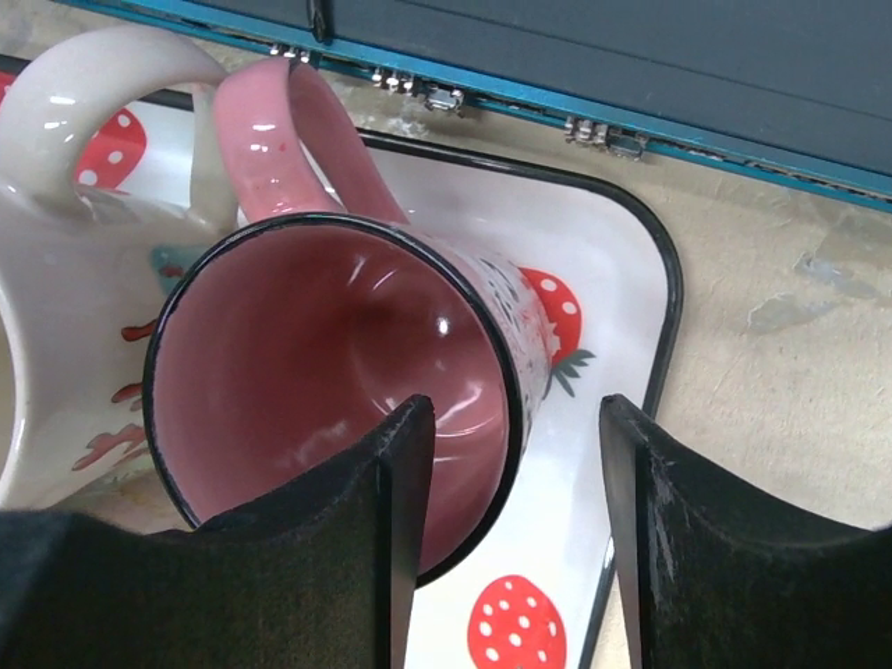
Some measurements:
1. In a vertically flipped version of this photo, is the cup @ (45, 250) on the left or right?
left
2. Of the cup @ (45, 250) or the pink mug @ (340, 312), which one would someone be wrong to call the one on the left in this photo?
the pink mug
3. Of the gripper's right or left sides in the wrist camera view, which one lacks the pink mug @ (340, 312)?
right
